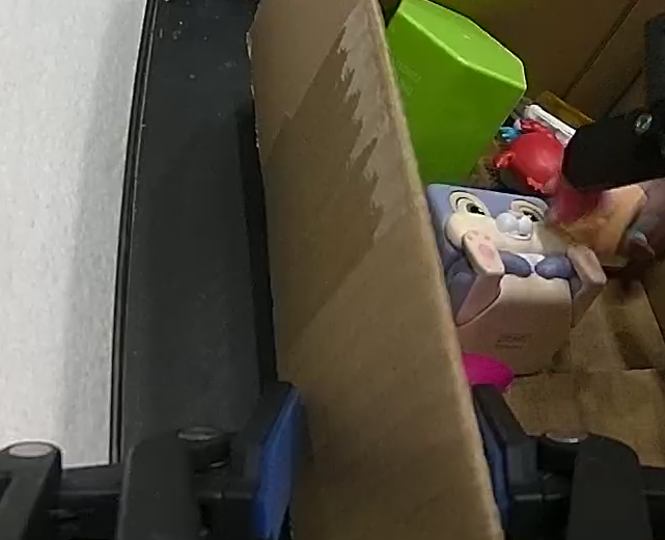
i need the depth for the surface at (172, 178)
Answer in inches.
Depth: 9.8 in.
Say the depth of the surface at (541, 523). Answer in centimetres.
10.1 cm.
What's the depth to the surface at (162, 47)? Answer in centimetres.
The camera is 28.3 cm from the surface at (162, 47).
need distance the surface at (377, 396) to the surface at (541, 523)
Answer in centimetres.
Estimated: 4.1 cm.
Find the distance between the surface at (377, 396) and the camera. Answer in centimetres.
Roughly 13.5 cm.
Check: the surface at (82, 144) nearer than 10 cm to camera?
nope
